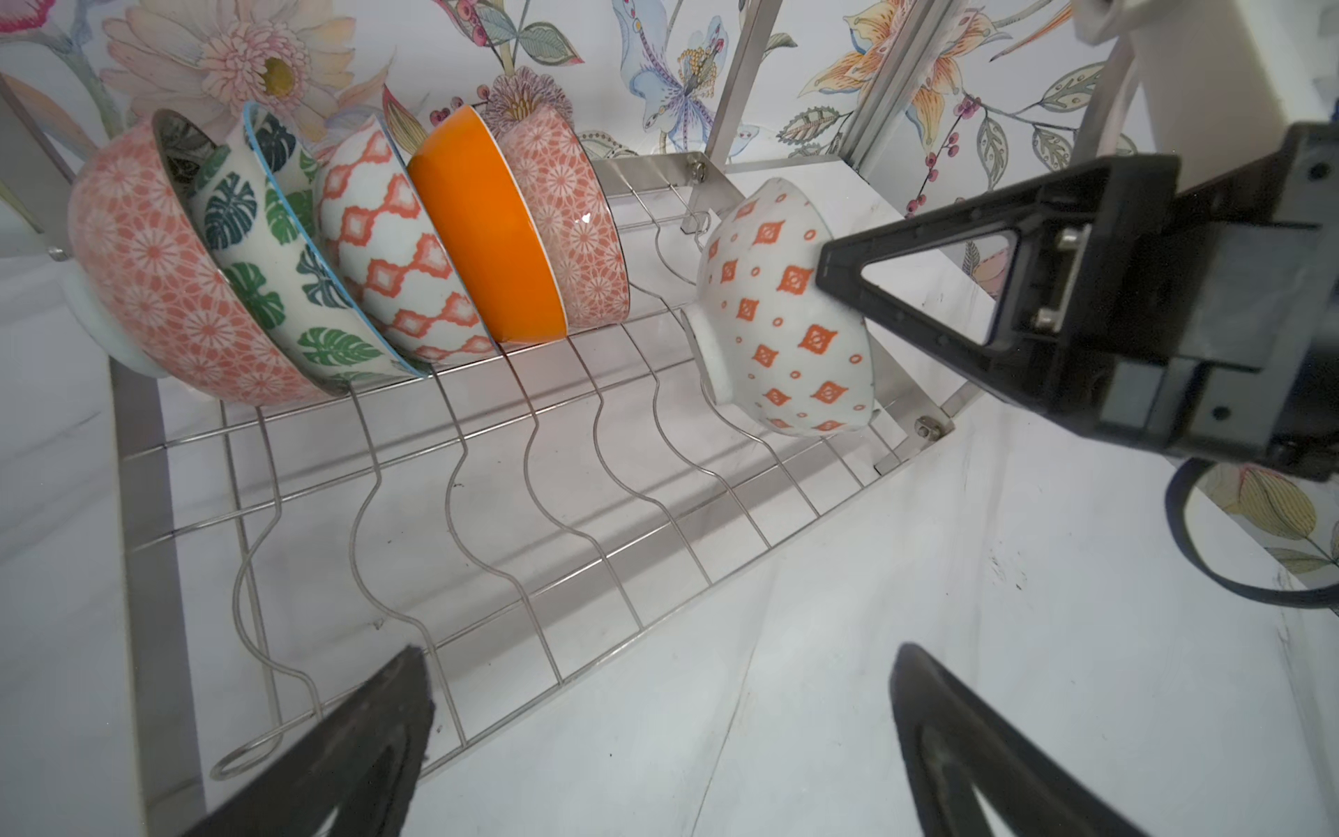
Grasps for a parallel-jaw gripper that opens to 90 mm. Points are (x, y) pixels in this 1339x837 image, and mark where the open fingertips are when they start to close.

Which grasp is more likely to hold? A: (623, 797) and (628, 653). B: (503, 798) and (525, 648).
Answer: B

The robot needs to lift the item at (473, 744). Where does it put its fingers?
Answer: [[507, 686], [529, 750]]

